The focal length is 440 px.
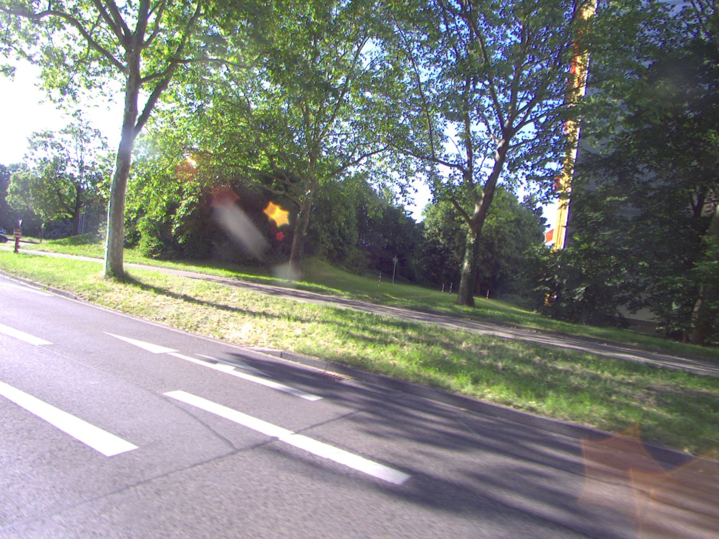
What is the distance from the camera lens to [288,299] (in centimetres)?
1472

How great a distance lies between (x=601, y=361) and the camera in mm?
9456

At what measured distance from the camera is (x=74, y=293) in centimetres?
1248

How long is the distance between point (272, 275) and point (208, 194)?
9151 millimetres

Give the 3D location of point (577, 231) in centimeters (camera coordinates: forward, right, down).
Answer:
(2255, 1076, -181)

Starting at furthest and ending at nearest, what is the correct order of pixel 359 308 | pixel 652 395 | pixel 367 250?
pixel 367 250
pixel 359 308
pixel 652 395

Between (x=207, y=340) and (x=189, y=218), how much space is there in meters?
20.7

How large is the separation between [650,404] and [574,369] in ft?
4.71

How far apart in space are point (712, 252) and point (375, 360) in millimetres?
11347

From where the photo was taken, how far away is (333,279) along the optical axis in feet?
97.5

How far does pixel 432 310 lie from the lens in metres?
16.5

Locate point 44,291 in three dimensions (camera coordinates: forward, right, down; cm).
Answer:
(1306, -960, 63)

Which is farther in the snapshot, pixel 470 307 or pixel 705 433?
pixel 470 307

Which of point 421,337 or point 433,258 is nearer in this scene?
point 421,337

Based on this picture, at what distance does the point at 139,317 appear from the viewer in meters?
10.6

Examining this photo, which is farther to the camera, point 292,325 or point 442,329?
point 442,329

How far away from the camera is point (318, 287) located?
21.3m

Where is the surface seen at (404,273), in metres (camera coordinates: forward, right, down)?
(67.62, 6.70, 0.66)

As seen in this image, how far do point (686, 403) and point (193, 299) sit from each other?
11.9 m

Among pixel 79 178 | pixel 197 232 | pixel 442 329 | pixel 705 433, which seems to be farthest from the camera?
pixel 79 178

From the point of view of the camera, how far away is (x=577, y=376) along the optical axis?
8.13 metres

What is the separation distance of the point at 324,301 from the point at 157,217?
18.5 m

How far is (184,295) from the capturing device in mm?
13469
